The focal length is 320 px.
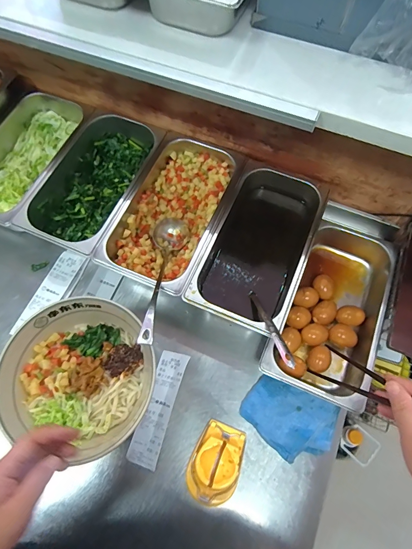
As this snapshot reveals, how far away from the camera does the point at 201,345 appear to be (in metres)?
0.650

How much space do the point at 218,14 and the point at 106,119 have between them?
350 mm

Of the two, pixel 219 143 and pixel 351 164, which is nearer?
pixel 351 164

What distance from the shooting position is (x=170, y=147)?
684 millimetres

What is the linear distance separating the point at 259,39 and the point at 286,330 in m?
0.471

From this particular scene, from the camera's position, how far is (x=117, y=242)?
0.618 m

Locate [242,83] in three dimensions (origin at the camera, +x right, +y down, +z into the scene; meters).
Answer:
(0.050, -0.262, 0.446)

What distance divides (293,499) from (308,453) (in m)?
0.073

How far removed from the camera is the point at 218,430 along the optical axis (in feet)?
1.782

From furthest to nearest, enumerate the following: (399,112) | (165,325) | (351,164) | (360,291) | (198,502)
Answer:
(165,325), (360,291), (351,164), (198,502), (399,112)

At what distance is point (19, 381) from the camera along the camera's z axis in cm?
48.5

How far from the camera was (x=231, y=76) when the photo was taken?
45.2 cm

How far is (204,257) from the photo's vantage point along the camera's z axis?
57.4 cm

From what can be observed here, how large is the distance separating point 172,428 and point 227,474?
11.2 centimetres

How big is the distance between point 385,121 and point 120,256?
0.475 metres

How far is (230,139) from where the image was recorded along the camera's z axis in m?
0.642

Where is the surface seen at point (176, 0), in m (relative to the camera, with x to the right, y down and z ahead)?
(-0.041, -0.379, 0.449)

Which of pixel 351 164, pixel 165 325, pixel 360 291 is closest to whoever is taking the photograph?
pixel 351 164

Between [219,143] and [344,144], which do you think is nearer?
[344,144]

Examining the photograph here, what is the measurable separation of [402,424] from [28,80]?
3.076 feet

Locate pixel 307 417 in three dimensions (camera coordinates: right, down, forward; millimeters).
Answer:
(173, 243, 551)

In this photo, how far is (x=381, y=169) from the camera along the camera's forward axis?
1.831 feet
